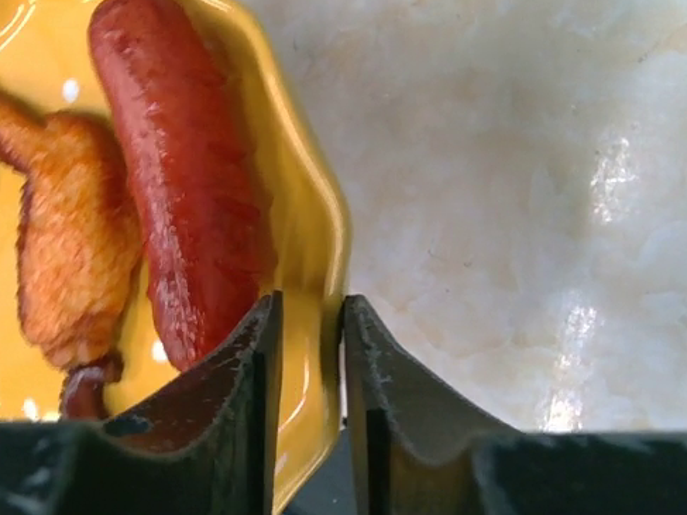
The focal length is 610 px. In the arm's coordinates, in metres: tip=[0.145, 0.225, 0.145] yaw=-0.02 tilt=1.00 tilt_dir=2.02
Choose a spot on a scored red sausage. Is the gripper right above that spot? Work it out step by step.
Scored red sausage: pixel (160, 76)
Where the gripper would land: (313, 306)
Offset right in the image: about -0.024 m
Offset up in the image: about 0.054 m
Image right, in the arm's axes = (cos(yaw), sin(yaw)) = (cos(-0.02), sin(-0.02)) = (1.000, -0.020)
Image up, in the arm's axes = (-sin(yaw), cos(yaw)) = (0.020, 1.000)
Move = offset right * image right + offset up * image up = -0.024 * (1.000, -0.020) + 0.054 * (0.020, 1.000) = (-0.023, 0.054) m
Target = tip + move = (0.145, 0.225) + (-0.023, 0.054) = (0.122, 0.279) m
Distance to move = sqrt((-0.023)^2 + 0.054^2) = 0.059 m
Lined up (within 0.02 m)? 0.059 >= 0.02, so no
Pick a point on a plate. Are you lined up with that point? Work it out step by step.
Plate: pixel (6, 20)
Where the gripper would land: (313, 306)
Offset right in the image: about -0.107 m
Offset up in the image: about 0.083 m
Image right, in the arm's axes = (cos(yaw), sin(yaw)) = (cos(-0.02), sin(-0.02)) = (1.000, -0.020)
Image up, in the arm's axes = (-sin(yaw), cos(yaw)) = (0.020, 1.000)
Move = offset right * image right + offset up * image up = -0.107 * (1.000, -0.020) + 0.083 * (0.020, 1.000) = (-0.105, 0.085) m
Target = tip + move = (0.145, 0.225) + (-0.105, 0.085) = (0.040, 0.310) m
Distance to move = sqrt((-0.105)^2 + 0.085^2) = 0.135 m
Lined up (within 0.02 m)? 0.135 >= 0.02, so no
